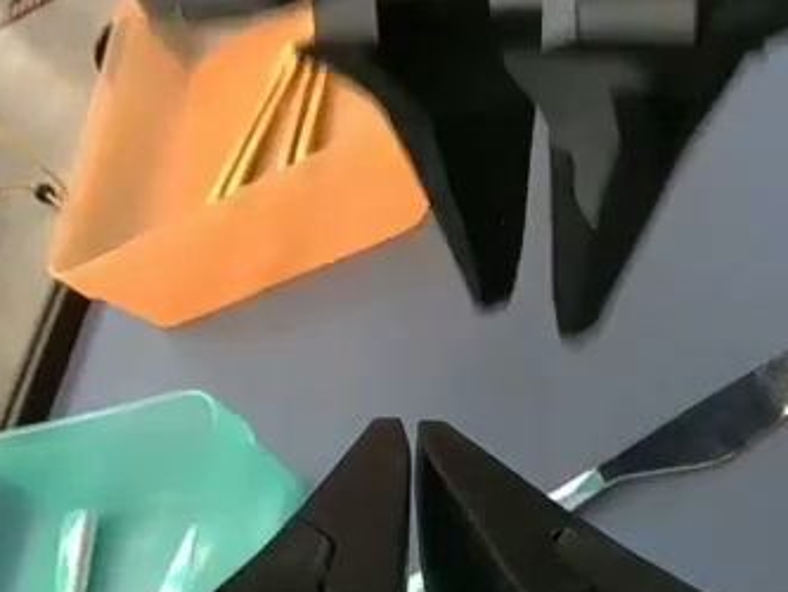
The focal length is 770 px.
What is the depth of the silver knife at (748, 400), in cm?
22.4
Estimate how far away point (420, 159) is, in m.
0.17
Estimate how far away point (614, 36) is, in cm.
12.3
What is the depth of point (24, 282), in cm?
237.8
